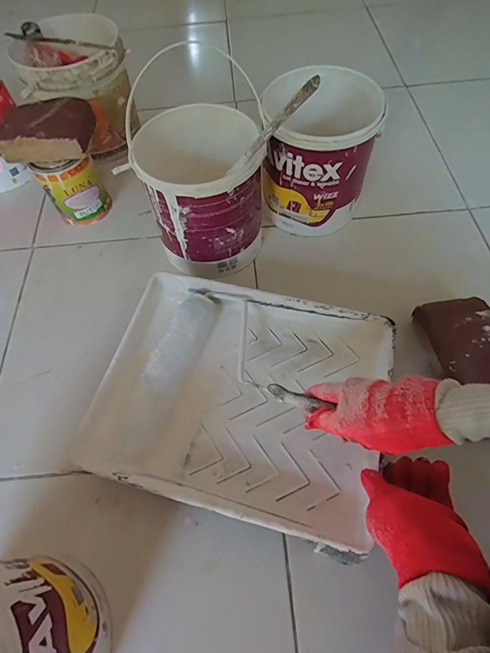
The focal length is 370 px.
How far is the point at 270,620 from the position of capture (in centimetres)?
41.2

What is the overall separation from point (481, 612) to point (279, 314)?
377 millimetres

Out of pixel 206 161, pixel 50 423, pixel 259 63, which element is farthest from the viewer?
pixel 259 63

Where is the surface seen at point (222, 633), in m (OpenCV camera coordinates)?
(-0.025, 0.341, 0.412)

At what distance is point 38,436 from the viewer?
1.702 ft

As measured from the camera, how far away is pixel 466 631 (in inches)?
10.28

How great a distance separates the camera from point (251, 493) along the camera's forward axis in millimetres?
435

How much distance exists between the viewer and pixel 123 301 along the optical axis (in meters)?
0.63

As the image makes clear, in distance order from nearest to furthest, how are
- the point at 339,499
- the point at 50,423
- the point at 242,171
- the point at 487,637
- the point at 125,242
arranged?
the point at 487,637, the point at 339,499, the point at 242,171, the point at 50,423, the point at 125,242

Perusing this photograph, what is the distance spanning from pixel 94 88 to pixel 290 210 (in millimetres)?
413

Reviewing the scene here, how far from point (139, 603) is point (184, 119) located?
641 mm

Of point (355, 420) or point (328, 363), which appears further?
point (328, 363)

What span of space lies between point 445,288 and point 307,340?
0.25 metres

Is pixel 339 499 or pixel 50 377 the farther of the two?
pixel 50 377

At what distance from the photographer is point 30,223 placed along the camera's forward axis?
803mm

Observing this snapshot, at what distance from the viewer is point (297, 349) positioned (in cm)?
52.3

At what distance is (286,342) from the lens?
1.736 feet

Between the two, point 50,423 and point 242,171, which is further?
point 50,423

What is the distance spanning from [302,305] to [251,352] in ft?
0.32

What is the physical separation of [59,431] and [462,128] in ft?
4.39

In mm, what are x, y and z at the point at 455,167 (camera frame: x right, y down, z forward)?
(710, -536, 1249)

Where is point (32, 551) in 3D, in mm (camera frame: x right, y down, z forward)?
(-243, 257, 425)

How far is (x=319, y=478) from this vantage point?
1.431ft
